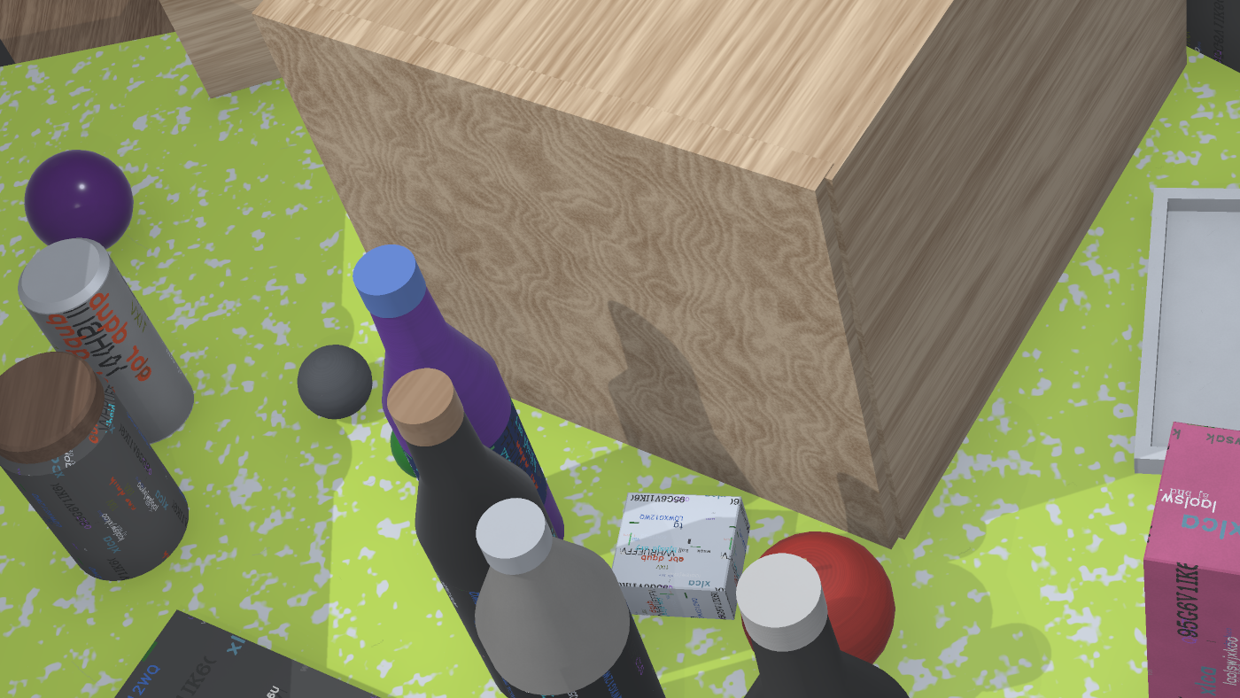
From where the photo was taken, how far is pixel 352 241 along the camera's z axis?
1308mm

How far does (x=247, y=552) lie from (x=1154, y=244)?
1.734ft

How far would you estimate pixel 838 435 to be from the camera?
1.028 metres

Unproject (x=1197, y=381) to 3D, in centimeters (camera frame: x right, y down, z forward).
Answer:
(30.3, 1.7, 111.1)

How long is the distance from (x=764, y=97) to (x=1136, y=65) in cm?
34.4

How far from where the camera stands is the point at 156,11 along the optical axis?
102.53 inches

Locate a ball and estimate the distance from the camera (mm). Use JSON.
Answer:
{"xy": [335, 382], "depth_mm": 1192}

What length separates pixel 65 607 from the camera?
1.183m

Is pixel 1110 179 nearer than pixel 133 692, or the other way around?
pixel 133 692

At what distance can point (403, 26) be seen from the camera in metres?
0.992

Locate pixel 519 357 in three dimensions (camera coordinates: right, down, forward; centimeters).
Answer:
(-5.5, 0.5, 115.7)

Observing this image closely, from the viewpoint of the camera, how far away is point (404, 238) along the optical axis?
1121 millimetres

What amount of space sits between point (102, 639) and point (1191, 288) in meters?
0.625

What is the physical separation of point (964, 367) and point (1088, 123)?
0.155 meters

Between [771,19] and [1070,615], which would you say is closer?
[771,19]

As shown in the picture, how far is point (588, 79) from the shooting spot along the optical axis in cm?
94.4

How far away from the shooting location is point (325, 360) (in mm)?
1195

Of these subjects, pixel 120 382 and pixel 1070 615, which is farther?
pixel 120 382
